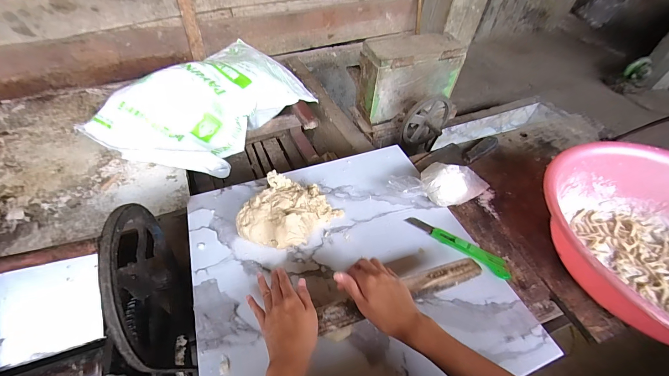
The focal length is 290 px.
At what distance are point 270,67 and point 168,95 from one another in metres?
0.36

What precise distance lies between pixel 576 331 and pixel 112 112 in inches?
47.89

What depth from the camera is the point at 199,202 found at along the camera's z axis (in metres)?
0.60

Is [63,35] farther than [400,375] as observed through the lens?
Yes

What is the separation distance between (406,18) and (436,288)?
5.871ft

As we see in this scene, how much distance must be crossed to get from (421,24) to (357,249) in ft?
5.67

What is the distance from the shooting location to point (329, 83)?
170.9 centimetres

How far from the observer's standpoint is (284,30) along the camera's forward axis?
4.866ft

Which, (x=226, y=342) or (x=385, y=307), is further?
(x=226, y=342)

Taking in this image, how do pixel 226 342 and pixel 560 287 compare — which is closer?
pixel 226 342

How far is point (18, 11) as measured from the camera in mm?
995

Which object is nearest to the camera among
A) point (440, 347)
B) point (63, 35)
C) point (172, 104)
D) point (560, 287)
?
point (440, 347)

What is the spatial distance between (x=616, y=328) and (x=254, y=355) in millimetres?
566

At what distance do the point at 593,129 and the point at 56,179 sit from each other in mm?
1565

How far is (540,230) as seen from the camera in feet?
1.87

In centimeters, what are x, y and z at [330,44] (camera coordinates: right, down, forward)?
(-2.4, -81.0, 165.2)

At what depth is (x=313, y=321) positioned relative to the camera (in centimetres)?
38.7

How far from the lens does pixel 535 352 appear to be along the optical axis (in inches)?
16.59

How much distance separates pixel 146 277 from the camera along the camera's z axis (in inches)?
18.31

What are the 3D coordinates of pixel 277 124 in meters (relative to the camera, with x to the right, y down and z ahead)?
(-0.229, -0.256, 1.177)

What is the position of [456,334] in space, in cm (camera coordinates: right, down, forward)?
(18.6, 22.3, 44.6)

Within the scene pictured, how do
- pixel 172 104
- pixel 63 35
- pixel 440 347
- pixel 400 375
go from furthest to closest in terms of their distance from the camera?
pixel 63 35 > pixel 172 104 > pixel 400 375 > pixel 440 347

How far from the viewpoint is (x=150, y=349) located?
0.44 m
